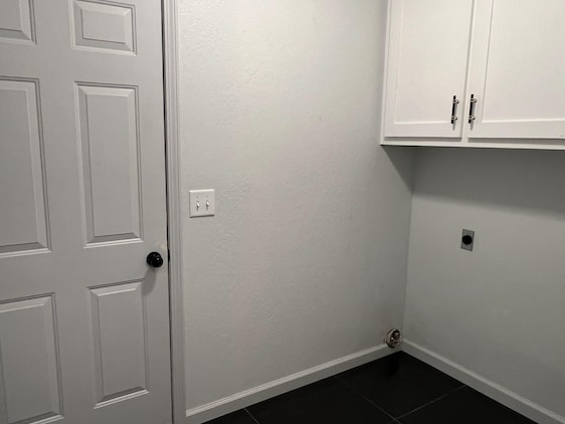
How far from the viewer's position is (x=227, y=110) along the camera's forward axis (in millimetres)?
1767

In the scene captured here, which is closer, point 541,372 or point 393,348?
point 541,372

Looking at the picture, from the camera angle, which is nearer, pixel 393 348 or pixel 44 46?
pixel 44 46

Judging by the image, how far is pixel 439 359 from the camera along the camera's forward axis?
7.99 feet

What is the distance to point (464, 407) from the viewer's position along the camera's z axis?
211cm

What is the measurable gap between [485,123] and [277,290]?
1233 mm

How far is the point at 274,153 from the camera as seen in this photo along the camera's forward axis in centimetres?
193

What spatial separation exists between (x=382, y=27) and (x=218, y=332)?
1774 millimetres

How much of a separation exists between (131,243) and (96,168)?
0.33m

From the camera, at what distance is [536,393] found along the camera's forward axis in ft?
6.58

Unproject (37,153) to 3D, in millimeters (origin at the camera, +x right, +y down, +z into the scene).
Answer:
(-865, -208, 1422)

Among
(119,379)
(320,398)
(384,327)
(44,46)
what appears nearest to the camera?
(44,46)

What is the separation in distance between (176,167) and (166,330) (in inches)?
28.4

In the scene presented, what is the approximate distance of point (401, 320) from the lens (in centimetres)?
264

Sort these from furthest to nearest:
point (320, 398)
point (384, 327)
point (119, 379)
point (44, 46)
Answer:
point (384, 327) → point (320, 398) → point (119, 379) → point (44, 46)

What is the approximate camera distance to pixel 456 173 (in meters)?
2.25

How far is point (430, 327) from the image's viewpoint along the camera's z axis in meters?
2.49

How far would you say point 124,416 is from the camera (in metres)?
1.77

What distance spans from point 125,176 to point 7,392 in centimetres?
91

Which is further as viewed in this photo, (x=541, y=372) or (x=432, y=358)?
(x=432, y=358)

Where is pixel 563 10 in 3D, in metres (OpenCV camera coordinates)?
(1.03, -0.74, 1.51)

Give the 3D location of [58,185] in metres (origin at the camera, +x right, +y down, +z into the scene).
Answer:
(-0.82, -0.10, 1.47)

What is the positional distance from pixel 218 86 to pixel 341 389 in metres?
1.70
